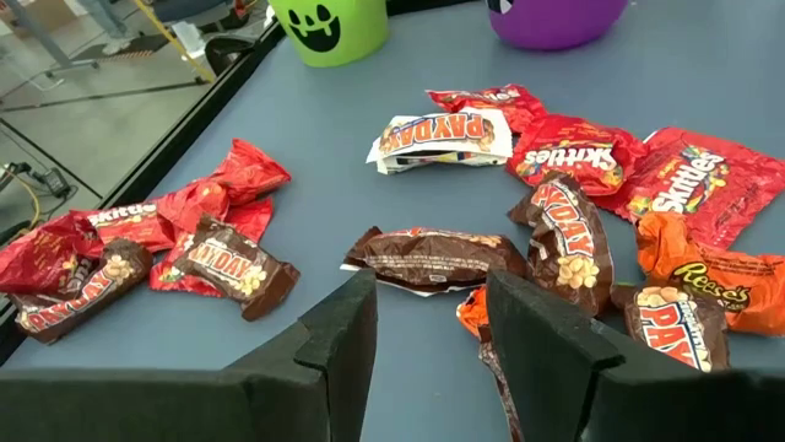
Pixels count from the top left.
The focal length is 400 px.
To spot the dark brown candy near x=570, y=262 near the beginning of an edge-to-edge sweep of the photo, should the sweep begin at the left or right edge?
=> Right
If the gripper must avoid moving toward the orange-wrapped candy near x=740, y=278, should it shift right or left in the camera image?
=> Left
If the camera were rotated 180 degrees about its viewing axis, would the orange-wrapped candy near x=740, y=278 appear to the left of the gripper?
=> Yes
